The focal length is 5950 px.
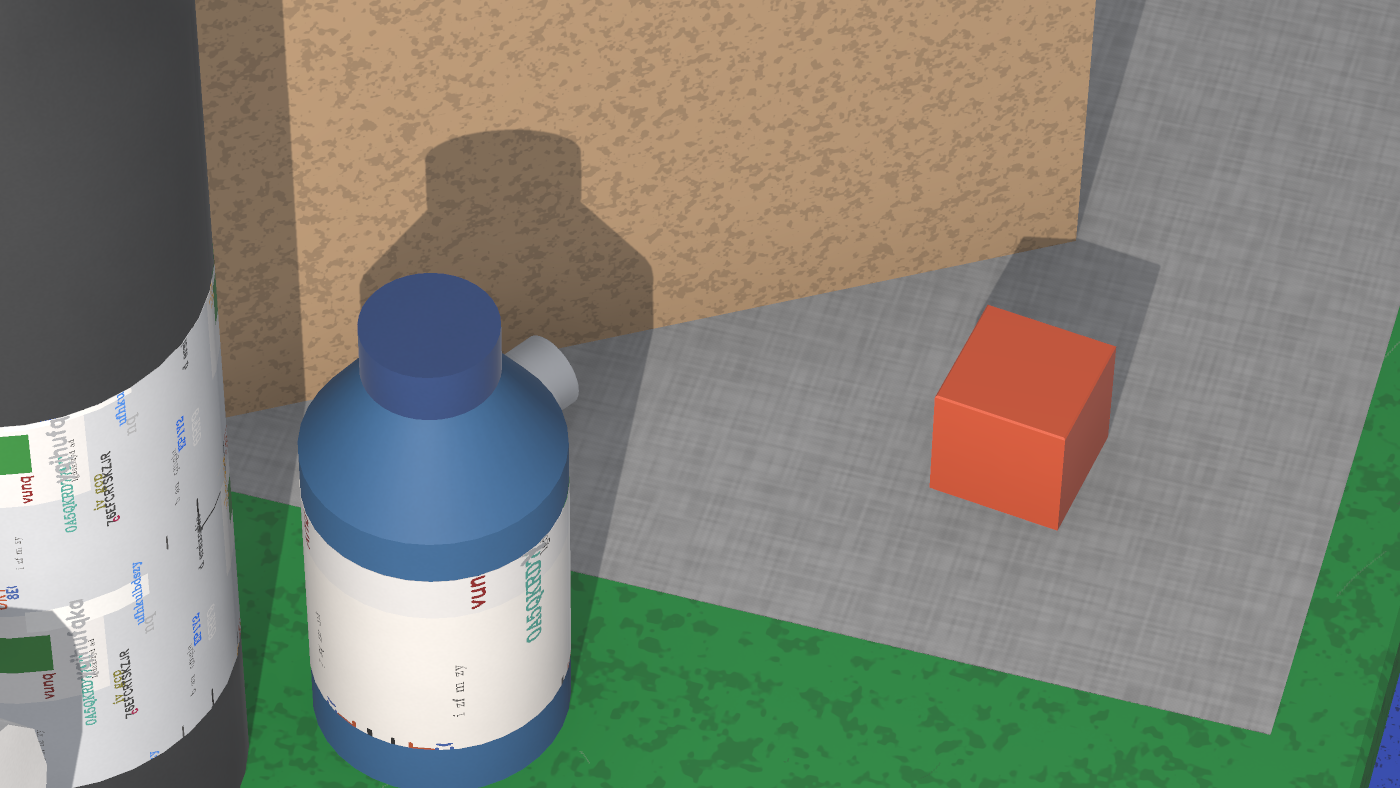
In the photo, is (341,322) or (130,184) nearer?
(130,184)

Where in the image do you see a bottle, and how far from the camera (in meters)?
(436, 545), 1.248 meters

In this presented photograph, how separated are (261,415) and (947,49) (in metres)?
0.181

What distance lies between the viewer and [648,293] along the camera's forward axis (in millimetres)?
1394

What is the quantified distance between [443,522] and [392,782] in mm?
87

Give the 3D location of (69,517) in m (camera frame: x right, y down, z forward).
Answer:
(-0.127, 0.025, 1.196)

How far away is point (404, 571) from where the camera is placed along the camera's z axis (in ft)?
4.116

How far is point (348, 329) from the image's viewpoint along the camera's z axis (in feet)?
4.505

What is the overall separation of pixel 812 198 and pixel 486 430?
0.166m

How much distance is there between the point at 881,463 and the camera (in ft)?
4.512

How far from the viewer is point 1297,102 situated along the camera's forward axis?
1.456 metres

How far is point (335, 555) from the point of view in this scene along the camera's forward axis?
49.72 inches

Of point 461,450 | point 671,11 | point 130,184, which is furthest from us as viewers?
point 671,11

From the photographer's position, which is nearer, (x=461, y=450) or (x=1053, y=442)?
(x=461, y=450)

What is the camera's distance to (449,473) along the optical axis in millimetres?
1244

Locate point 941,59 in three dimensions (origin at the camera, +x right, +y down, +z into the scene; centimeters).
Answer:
(5.5, -7.7, 136.5)

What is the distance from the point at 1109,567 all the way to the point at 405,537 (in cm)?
18.9

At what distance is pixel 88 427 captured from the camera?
1.180 meters
